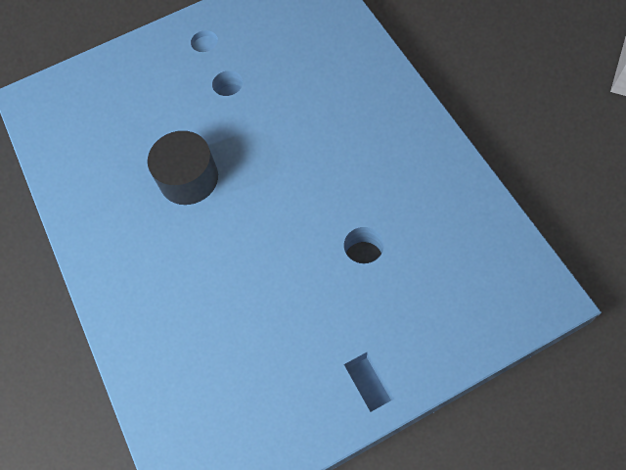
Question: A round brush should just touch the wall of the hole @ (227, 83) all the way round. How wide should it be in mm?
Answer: 13 mm

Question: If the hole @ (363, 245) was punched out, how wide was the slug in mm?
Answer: 15 mm

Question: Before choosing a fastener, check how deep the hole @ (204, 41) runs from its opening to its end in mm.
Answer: 4 mm

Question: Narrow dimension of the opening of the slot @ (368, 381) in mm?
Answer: 9 mm

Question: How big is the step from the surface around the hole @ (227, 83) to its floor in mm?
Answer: 10 mm

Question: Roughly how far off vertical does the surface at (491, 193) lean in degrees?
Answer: 90 deg

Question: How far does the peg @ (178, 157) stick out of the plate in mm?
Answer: 16 mm

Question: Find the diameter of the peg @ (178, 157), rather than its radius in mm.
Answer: 24 mm

